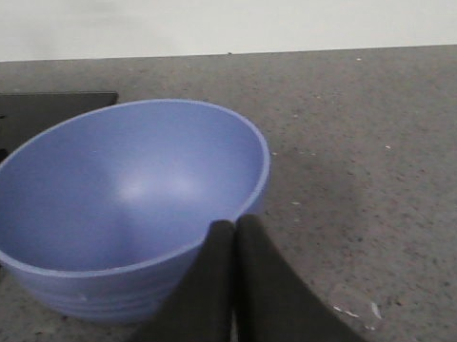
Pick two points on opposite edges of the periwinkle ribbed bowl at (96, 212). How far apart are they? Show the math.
True size ~ 14.6 cm
Edge pixels: (25, 287), (216, 105)
Apparent size = sqrt((216 - 25)**2 + (287 - 105)**2) = 264 px
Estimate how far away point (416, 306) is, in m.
0.243
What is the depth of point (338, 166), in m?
0.348
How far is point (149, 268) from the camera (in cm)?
19.7
